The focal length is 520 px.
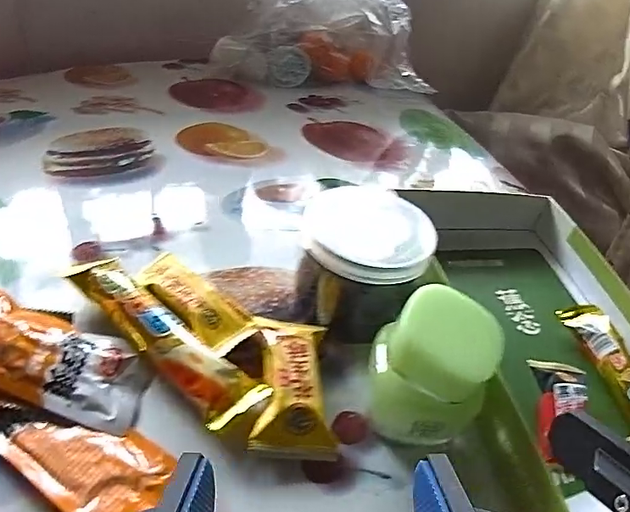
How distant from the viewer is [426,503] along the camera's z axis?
0.101m

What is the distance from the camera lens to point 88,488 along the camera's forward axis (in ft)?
0.609

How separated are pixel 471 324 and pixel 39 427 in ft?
0.659

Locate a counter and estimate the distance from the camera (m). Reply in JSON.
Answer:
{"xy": [110, 207], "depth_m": 0.346}

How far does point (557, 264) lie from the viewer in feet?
1.250

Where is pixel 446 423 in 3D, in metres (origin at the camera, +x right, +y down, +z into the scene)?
(0.060, 0.074, 0.221)

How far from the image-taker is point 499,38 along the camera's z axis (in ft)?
2.500

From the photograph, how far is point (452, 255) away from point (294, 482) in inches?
8.09

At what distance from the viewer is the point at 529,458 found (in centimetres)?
21.2

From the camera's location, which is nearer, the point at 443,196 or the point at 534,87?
the point at 443,196

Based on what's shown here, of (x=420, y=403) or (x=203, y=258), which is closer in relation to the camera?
(x=420, y=403)

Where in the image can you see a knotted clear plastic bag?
(325, 13)

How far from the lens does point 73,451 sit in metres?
0.198

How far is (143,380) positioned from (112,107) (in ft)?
1.074

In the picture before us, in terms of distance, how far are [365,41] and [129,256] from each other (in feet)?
1.155

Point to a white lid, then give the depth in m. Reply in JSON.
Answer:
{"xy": [373, 242], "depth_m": 0.262}

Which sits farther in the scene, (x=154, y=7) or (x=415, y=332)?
(x=154, y=7)

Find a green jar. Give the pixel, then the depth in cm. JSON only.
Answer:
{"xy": [437, 369], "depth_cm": 20.5}

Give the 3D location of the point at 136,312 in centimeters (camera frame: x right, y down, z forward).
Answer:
(-8.8, 2.6, 24.7)

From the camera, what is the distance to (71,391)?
0.708 ft

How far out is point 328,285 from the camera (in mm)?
273
